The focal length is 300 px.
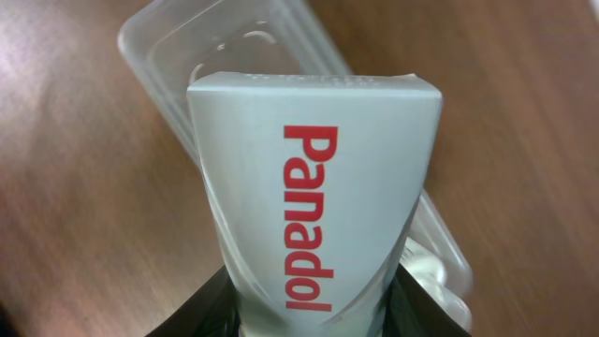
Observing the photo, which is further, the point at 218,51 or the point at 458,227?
the point at 458,227

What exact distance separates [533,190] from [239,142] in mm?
405

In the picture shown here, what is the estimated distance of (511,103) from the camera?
13.57 inches

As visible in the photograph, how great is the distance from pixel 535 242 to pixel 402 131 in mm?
398

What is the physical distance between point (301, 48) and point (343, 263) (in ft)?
0.965

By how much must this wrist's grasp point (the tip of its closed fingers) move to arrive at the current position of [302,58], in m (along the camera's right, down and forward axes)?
(0.007, -0.152, 0.232)

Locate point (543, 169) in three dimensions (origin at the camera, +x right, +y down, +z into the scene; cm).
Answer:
(28.7, 0.3, 34.9)

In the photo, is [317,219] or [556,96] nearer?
[317,219]

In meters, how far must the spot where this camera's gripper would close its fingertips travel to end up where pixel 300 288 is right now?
0.017

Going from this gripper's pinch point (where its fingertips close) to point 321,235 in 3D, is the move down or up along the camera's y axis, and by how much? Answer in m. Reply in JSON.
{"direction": "up", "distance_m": 0.019}

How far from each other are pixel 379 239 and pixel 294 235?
0.068 feet

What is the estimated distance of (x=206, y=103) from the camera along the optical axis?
6.4cm

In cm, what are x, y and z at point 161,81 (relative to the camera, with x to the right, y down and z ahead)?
(-14.3, -9.0, 31.9)

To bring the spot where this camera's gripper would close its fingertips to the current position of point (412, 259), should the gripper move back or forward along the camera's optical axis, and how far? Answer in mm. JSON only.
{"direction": "forward", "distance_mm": 145}

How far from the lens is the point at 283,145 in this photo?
0.065 m

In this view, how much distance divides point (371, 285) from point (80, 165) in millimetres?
345

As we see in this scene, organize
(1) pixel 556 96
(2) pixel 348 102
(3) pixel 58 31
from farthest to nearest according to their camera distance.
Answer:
1. (1) pixel 556 96
2. (3) pixel 58 31
3. (2) pixel 348 102

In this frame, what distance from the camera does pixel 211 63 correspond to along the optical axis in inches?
12.65

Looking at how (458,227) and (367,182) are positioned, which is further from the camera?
(458,227)

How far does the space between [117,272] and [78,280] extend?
42 mm

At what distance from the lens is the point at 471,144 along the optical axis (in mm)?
342

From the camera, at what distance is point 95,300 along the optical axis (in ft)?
1.057

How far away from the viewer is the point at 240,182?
0.069 meters

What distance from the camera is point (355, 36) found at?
33.0 centimetres

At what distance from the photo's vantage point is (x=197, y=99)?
0.064m

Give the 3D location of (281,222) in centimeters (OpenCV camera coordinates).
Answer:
(-0.4, 1.3, 7.2)

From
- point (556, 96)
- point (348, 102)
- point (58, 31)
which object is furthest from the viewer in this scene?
point (556, 96)
